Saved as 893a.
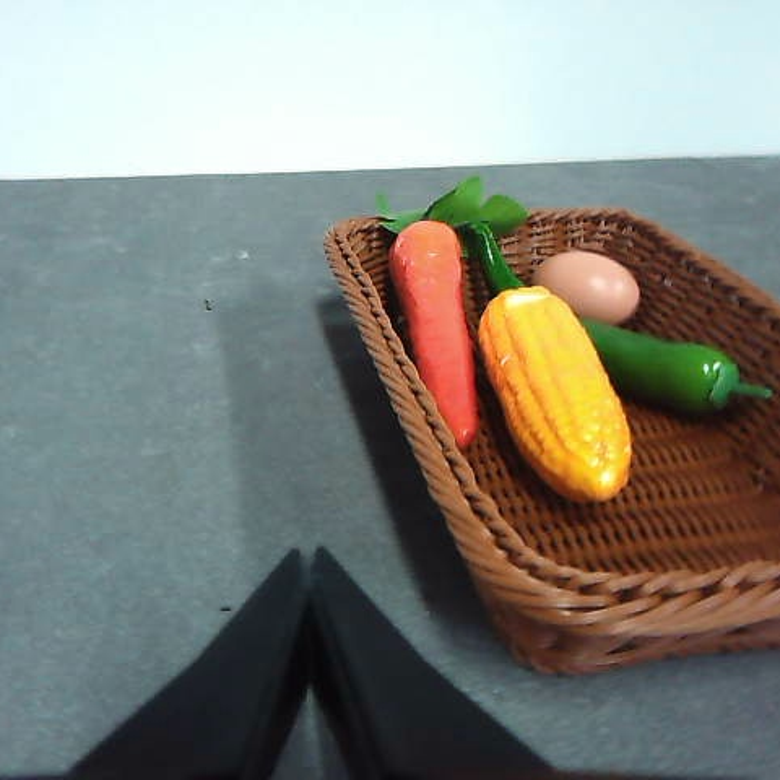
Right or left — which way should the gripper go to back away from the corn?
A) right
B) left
B)
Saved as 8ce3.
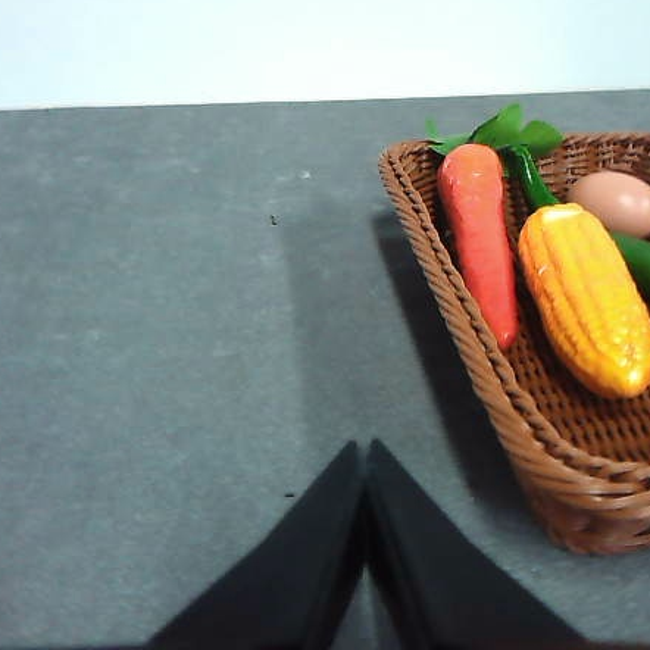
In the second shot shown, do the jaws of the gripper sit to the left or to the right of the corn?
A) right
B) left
B)
